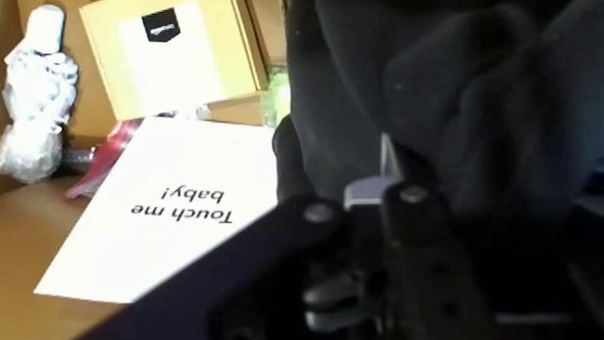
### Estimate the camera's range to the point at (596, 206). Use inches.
Looks like 5.0 inches.

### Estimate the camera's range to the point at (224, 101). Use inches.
Looks like 35.5 inches.

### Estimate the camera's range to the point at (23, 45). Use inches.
Looks like 37.5 inches.

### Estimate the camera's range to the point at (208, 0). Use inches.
Looks like 32.7 inches.

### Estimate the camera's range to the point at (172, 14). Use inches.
Looks like 33.7 inches.

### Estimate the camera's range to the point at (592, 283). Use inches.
Looks like 3.8 inches.

